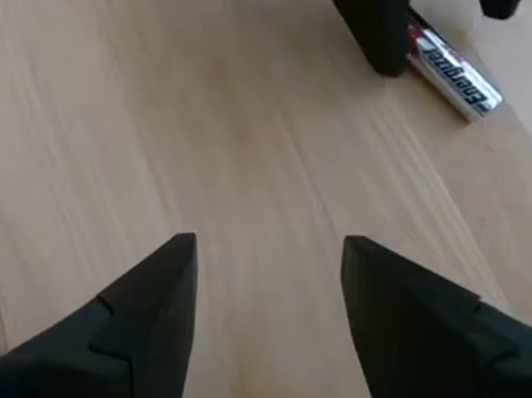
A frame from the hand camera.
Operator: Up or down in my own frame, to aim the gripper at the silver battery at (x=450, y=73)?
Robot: Up.
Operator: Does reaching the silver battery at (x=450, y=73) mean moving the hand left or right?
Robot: Right.
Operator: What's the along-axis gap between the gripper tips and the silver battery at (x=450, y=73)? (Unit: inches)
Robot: 3.0 in.
